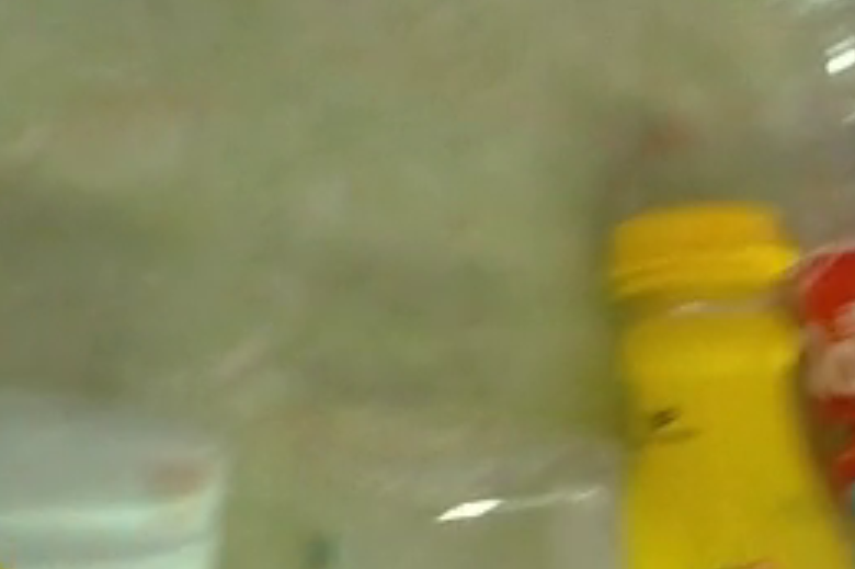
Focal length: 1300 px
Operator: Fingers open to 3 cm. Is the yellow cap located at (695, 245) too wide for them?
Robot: No
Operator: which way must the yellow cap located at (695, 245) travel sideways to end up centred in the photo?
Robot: left
